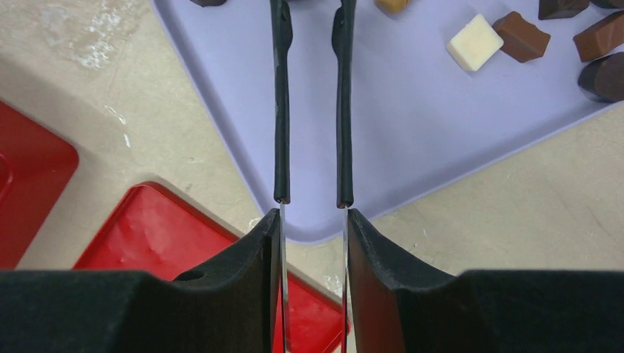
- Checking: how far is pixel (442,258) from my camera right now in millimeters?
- 261 mm
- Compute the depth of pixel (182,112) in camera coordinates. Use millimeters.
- 223 mm
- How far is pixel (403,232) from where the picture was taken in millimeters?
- 254 mm
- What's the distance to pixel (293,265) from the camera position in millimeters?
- 253 mm
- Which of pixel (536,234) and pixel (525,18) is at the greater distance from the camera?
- pixel (536,234)
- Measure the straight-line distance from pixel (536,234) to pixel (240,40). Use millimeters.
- 277 mm
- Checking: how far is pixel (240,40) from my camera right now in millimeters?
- 214 mm
